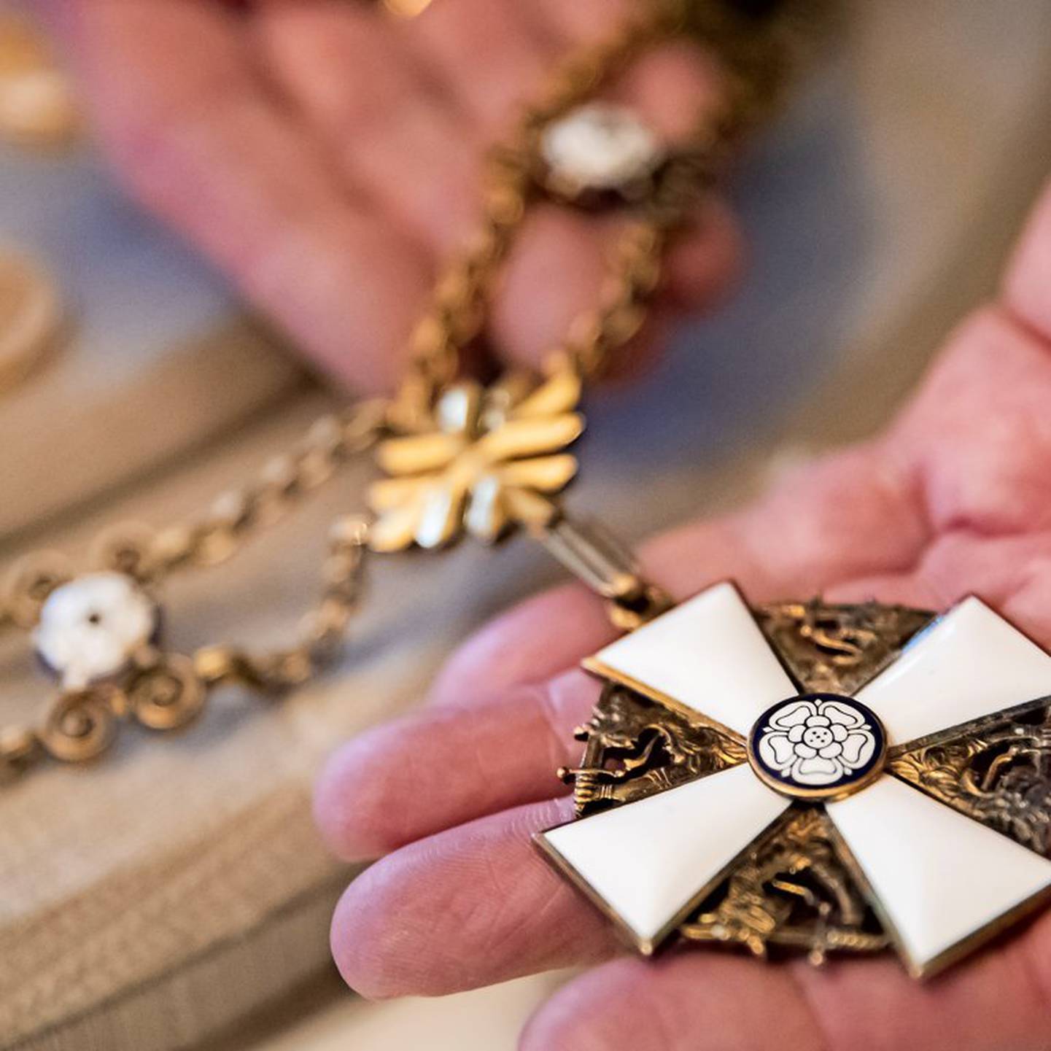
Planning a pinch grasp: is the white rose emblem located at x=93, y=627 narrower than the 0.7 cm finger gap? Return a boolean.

False

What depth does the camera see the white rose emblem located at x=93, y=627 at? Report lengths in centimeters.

28.2 cm, roughly.

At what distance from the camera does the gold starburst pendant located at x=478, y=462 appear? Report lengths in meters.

It's 0.293 m away.

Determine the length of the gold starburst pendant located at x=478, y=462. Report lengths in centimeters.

I'd say 3.6 cm.

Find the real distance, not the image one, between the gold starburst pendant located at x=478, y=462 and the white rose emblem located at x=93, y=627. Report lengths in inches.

Best guess: 2.4 in.

